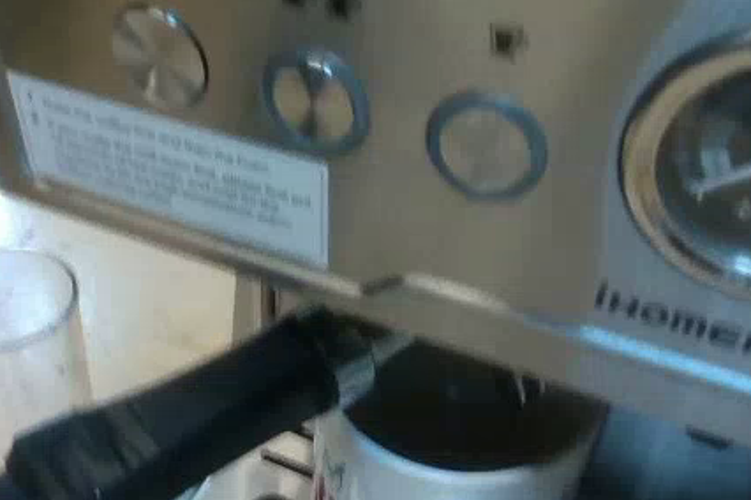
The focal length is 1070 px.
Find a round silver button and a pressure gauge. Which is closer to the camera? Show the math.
Round silver button: at (157, 51), depth ≈ 18.9 cm
Pressure gauge: at (730, 143), depth ≈ 15.7 cm
Comparison: 15.7 < 18.9
Closer to the camera: pressure gauge
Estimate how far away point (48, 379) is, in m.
0.384
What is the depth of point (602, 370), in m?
0.195
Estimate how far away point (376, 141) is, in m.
0.182
